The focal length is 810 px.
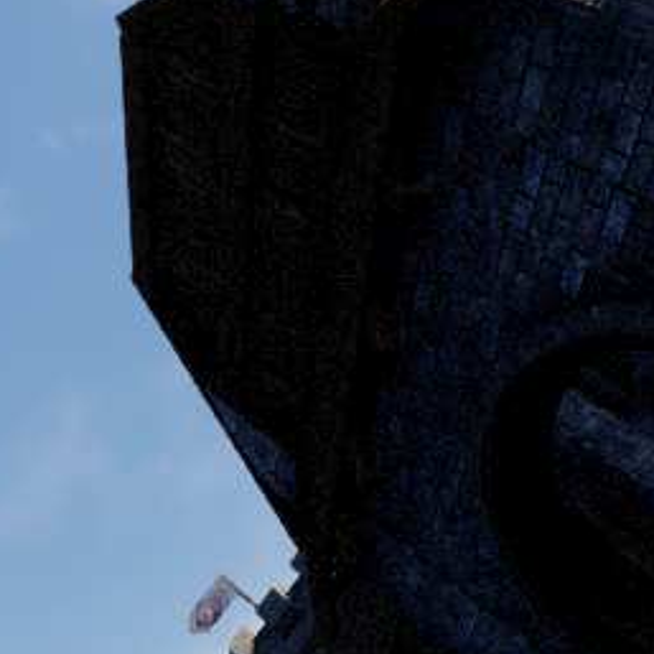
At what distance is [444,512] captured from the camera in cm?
765

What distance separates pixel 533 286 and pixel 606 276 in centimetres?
66

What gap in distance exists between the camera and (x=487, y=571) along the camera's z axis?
24.4 ft

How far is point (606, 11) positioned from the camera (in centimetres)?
487

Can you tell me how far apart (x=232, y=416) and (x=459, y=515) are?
11.0ft

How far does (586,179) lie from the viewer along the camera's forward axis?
5373mm

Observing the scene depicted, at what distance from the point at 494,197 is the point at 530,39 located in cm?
115

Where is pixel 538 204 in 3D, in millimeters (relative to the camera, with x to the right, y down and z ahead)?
(1533, -883, 5740)

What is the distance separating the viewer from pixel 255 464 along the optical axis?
986 cm

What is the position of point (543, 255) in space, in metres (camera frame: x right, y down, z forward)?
(1.60, -0.53, 5.84)

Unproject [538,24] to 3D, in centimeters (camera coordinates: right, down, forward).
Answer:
(139, -196, 526)

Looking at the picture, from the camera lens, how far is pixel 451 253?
652cm

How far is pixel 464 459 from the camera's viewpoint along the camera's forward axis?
23.6 feet

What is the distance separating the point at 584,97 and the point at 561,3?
581mm

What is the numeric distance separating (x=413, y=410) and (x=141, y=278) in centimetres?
425

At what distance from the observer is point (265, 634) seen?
119 ft

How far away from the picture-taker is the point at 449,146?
620 cm
